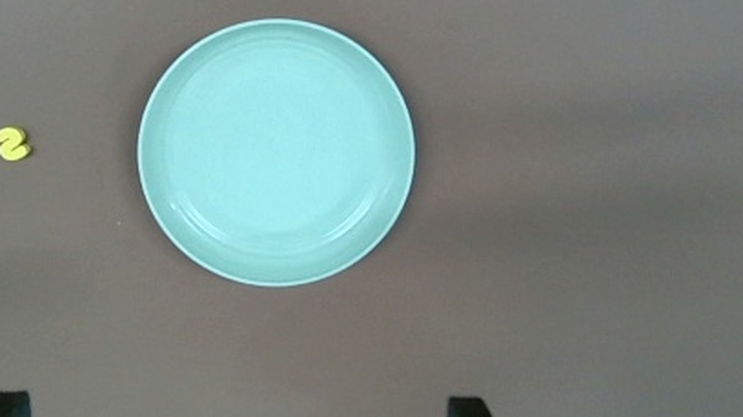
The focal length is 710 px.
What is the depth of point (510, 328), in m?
0.57
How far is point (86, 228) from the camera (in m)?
0.54
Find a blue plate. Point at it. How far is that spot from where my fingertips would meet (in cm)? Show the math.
Where the fingertips would meet: at (245, 412), depth ~ 16.4 cm
Blue plate: at (277, 152), depth ~ 52.6 cm
Forward = object depth - fingertip depth = 52.6 - 16.4 = 36.2 cm
Right of the fingertips ~ 0.0 cm
Down from the fingertips ~ -6.3 cm
Distance = sqrt(forward**2 + right**2 + down**2) = sqrt(36.2**2 + 0.0**2 + (-6.3)**2) = 36.7 cm
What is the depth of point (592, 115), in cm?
52.9
